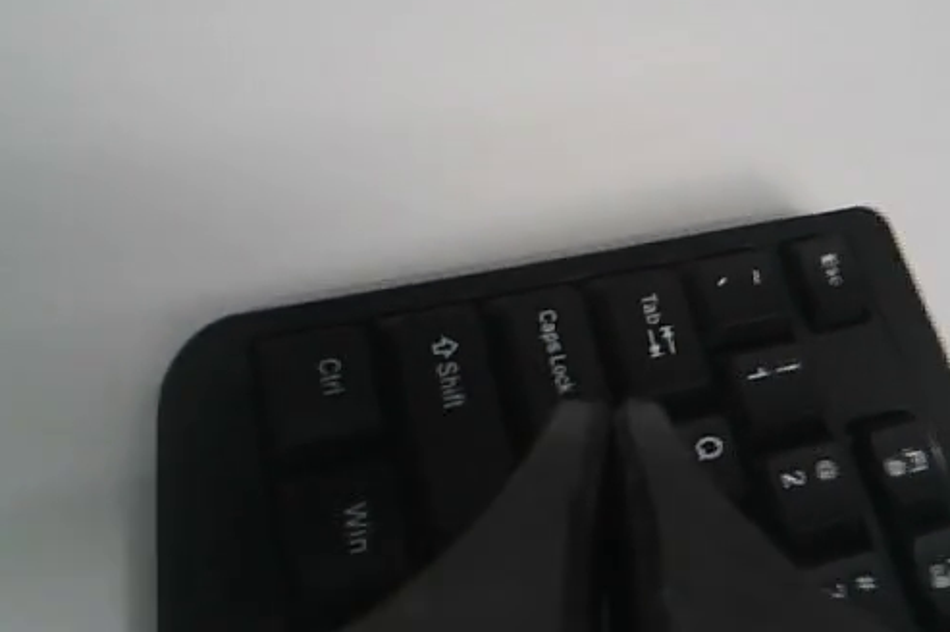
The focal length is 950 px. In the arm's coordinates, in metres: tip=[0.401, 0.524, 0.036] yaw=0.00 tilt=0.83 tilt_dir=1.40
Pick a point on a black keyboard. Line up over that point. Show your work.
Black keyboard: pixel (345, 523)
Spot straight below the gripper: (543, 575)
Gap right in the picture ≈ -0.034 m
Gap up in the picture ≈ 0.004 m
Picture right, in the arm's axes = (cos(yaw), sin(yaw)) = (cos(0.00), sin(0.00)) = (1.000, 0.000)
Picture up, in the arm's axes = (-sin(yaw), cos(yaw)) = (0.000, 1.000)
Move = gap right × picture right + gap up × picture up = -0.034 × (1.000, 0.000) + 0.004 × (0.000, 1.000) = (-0.034, 0.004) m
Goal = tip + move = (0.401, 0.524) + (-0.034, 0.004) = (0.367, 0.528) m
Distance to move = √((-0.034)² + 0.004²) = 0.034 m
Lined up to begin with (within 0.02 m)? 0.034 ≥ 0.02, so no
